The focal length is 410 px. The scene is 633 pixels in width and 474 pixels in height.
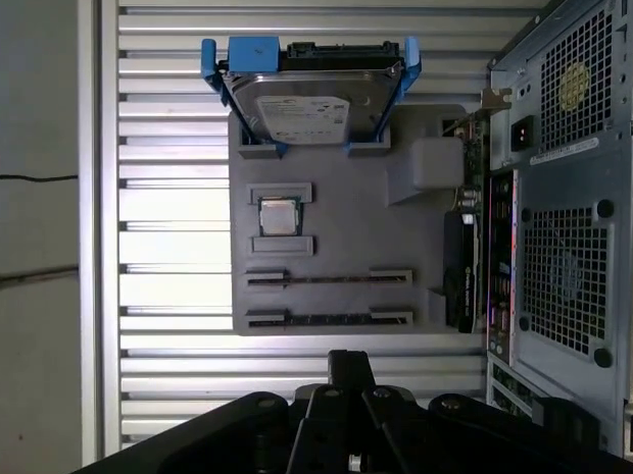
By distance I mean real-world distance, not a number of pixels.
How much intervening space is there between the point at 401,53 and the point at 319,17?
0.083 m

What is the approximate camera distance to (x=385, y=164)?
0.361 meters

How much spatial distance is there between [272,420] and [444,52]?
368 millimetres

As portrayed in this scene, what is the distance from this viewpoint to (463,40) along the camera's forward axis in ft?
1.210

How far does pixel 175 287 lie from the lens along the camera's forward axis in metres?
0.371

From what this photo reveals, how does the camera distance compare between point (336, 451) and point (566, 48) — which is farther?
point (566, 48)

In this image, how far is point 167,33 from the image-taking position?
1.214 ft

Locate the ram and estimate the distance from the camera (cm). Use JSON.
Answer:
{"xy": [330, 277], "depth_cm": 36.1}

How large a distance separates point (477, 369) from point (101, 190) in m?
0.385

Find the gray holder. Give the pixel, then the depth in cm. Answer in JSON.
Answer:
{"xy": [340, 235], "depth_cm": 36.2}

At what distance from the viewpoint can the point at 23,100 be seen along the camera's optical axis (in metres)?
1.166

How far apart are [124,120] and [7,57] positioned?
1153 millimetres

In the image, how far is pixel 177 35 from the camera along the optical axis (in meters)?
0.370

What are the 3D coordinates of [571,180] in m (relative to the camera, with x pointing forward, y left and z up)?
(0.245, -0.157, 0.035)

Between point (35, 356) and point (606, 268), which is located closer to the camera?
point (606, 268)

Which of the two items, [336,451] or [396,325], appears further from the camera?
[396,325]

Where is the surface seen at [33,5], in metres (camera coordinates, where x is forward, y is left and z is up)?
(1.168, 0.819, 0.670)

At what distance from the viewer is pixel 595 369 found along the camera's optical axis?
22.1 centimetres

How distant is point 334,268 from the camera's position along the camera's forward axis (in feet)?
1.186
